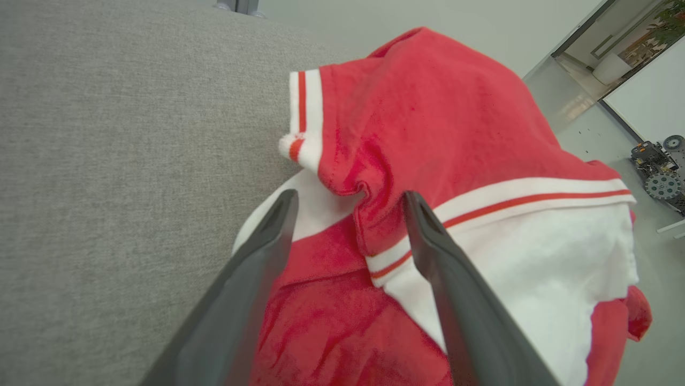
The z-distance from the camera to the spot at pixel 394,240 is 10.3 cm.
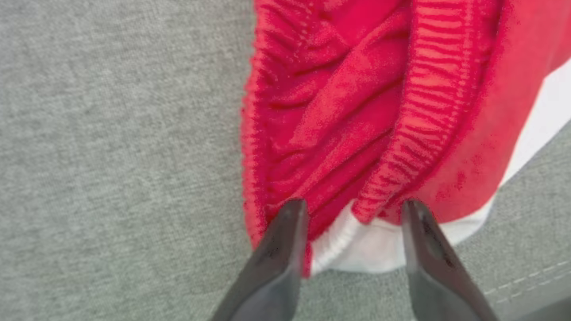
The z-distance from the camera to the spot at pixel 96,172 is 10.7 cm.
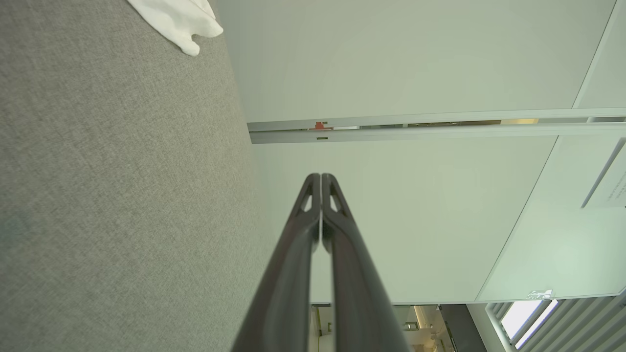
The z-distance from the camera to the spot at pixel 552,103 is 66.6 cm.
